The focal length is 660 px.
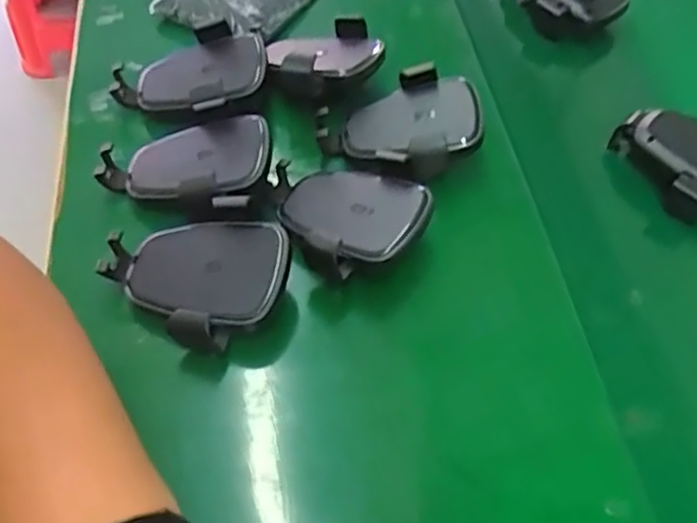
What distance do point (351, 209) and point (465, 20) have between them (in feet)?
0.997

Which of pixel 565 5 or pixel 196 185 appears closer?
pixel 196 185

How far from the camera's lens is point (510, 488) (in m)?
0.358

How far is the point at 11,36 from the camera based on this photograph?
61.84 inches

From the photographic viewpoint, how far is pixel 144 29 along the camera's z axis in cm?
60.6

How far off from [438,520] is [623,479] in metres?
0.108

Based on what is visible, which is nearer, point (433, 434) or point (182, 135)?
point (433, 434)

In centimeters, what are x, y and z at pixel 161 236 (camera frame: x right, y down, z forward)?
(-12.1, -1.5, 42.7)

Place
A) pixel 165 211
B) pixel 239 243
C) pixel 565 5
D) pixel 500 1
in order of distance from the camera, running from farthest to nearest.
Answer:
pixel 500 1, pixel 565 5, pixel 165 211, pixel 239 243

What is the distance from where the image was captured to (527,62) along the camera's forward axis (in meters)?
0.632

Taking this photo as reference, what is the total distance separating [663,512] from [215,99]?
0.410m

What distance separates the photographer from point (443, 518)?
350 millimetres

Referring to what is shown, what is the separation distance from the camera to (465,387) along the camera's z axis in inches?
15.48

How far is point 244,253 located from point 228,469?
0.127m

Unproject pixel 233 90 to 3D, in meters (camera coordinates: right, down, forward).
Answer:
(-0.085, -0.125, 0.493)

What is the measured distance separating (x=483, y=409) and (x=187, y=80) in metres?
0.326

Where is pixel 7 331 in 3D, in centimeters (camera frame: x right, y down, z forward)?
(-14.2, 3.0, 27.4)

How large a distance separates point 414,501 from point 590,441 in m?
0.108

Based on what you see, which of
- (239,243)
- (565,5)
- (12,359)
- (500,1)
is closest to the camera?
(12,359)

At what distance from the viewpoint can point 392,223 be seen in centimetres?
42.5

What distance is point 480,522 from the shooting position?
1.145ft

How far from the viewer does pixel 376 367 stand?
1.336 ft
